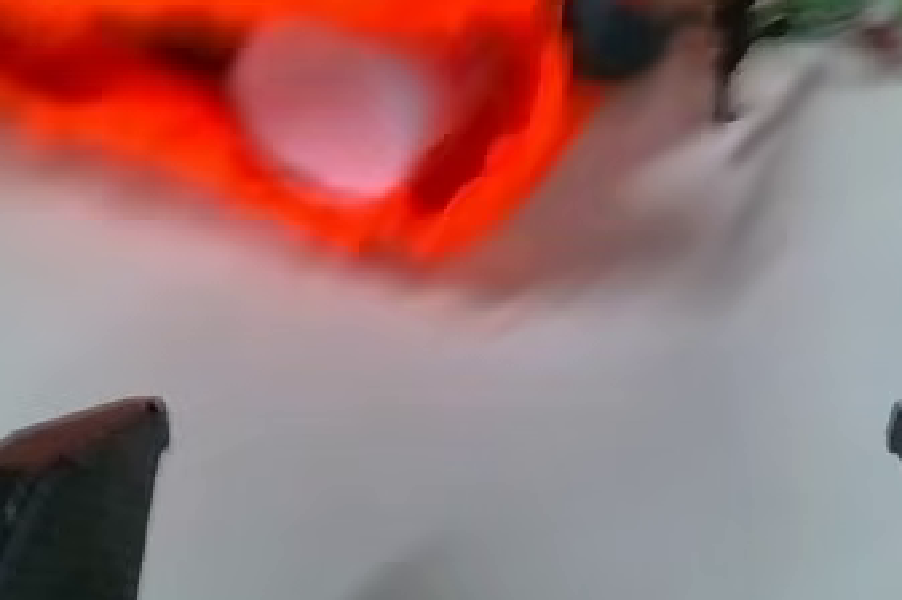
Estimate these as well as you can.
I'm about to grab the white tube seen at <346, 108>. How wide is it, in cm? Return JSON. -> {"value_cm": 2.2}
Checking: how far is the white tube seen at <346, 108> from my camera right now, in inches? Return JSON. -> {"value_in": 5.9}
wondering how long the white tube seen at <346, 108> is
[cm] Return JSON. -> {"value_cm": 3.1}
